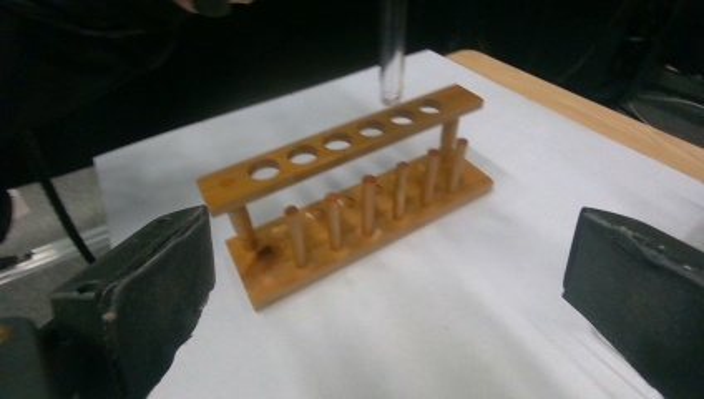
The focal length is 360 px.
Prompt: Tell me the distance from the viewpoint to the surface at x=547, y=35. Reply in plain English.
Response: The camera's distance to the surface at x=547, y=35 comes out to 1.35 meters.

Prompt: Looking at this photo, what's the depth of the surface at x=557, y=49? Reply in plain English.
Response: The camera's distance to the surface at x=557, y=49 comes out to 1.36 meters.

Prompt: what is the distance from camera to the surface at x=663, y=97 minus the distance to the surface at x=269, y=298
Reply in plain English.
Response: From the viewpoint, the surface at x=663, y=97 is farther than the surface at x=269, y=298 by approximately 1.33 meters.

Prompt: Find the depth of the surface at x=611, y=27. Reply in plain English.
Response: The surface at x=611, y=27 sits 1.24 meters from the camera.

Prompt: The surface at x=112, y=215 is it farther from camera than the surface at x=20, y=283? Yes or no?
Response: No

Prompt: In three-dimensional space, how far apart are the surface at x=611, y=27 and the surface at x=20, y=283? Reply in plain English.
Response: Going straight from the surface at x=611, y=27 to the surface at x=20, y=283 covers 2.08 meters.

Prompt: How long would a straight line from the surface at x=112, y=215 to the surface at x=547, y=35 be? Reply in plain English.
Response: The segment joining the surface at x=112, y=215 and the surface at x=547, y=35 has a length of 1.53 meters.

